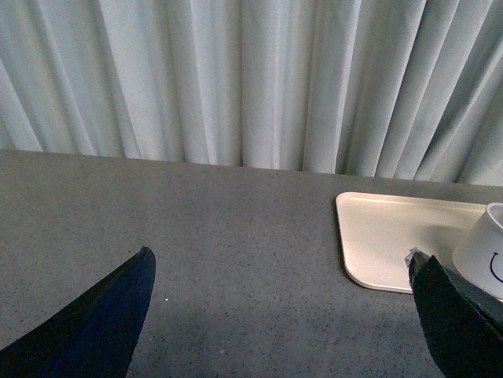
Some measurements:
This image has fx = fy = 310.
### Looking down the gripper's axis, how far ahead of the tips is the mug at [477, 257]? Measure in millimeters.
Around 211 mm to go.

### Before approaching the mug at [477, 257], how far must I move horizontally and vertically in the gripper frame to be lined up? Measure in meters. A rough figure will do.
It's 0.27 m to the right and 0.19 m down in the gripper's frame.

